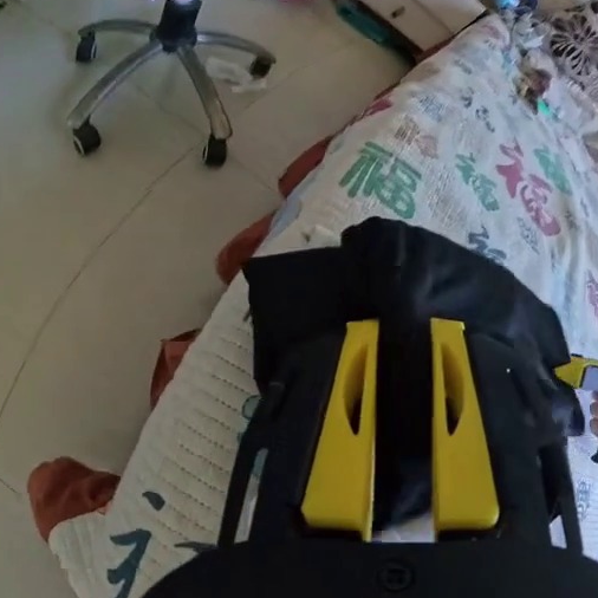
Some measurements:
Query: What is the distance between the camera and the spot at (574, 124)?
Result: 93.9 cm.
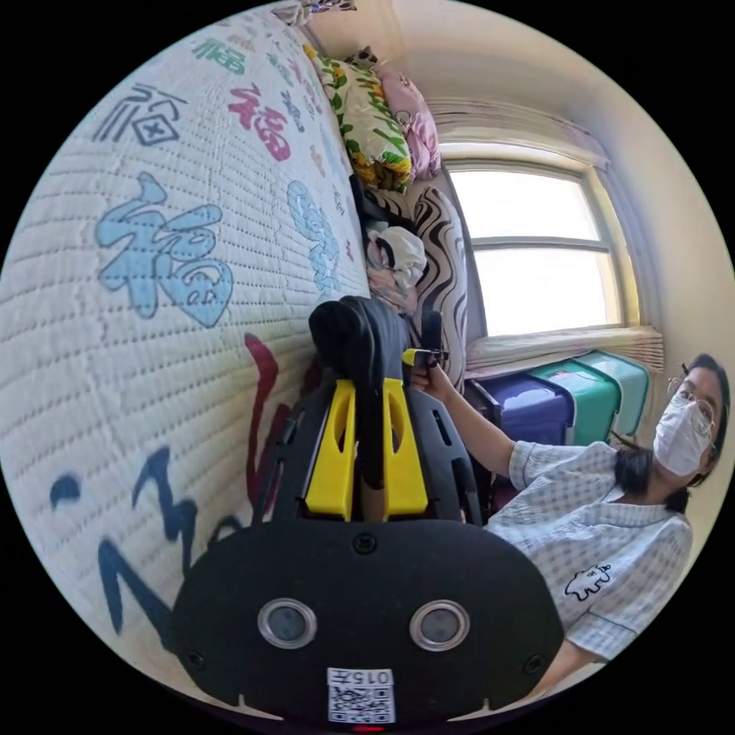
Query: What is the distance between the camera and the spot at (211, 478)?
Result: 8.4 cm.
